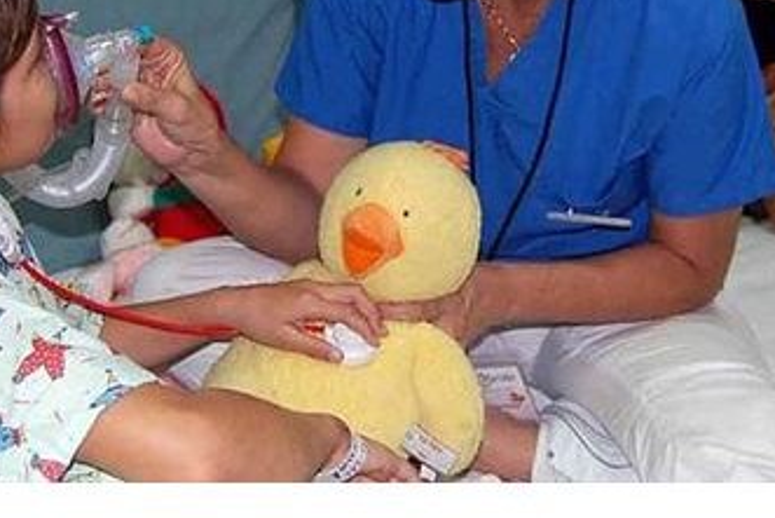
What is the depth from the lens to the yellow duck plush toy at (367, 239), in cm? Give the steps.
Opposite edges: (424, 142), (426, 475)
Physical span across the line of sight ≈ 26.5 cm
Apparent span = √((426 − 424)² + (475 − 142)²) = 333 px
Focal length ≈ 1560 px
Distance = focal length × physical span ÷ apparent span = 1560 × 26.5 ÷ 333 = 124.1 cm
